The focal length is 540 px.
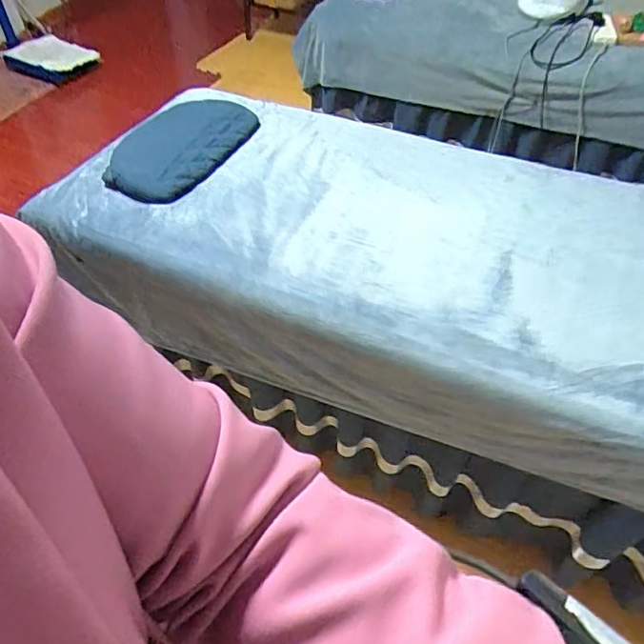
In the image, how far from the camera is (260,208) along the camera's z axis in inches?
43.48

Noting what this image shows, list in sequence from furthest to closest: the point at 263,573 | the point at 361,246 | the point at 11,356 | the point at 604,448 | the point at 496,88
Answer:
the point at 496,88 → the point at 361,246 → the point at 604,448 → the point at 263,573 → the point at 11,356

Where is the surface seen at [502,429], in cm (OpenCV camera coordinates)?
(31.3, 18.6, 92.9)

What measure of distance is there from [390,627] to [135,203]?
3.512ft

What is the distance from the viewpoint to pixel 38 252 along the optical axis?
0.665 feet

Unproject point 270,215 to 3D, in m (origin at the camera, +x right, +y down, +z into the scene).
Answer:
(-0.105, -0.215, 1.083)

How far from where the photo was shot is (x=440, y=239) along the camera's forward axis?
1.09 m

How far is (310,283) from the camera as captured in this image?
98.6 centimetres

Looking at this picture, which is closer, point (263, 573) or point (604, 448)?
point (263, 573)

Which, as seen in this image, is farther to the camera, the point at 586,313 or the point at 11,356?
the point at 586,313

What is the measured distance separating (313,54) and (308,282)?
117.8 centimetres

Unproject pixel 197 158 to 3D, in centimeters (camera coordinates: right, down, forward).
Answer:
(-27.1, -35.6, 116.7)

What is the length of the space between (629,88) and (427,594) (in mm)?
1912

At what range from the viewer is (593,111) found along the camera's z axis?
5.773 feet

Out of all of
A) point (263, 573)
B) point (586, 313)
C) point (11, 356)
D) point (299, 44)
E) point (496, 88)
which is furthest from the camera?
point (299, 44)

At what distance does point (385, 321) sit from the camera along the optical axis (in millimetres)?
944

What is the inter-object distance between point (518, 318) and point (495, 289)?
3.04 inches

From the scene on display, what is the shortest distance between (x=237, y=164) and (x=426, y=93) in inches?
33.08

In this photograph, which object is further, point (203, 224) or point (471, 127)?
point (471, 127)

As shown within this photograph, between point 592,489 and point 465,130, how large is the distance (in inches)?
58.92

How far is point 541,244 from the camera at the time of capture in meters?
1.09

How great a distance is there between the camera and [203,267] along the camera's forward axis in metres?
1.00

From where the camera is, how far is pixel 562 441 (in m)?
0.88
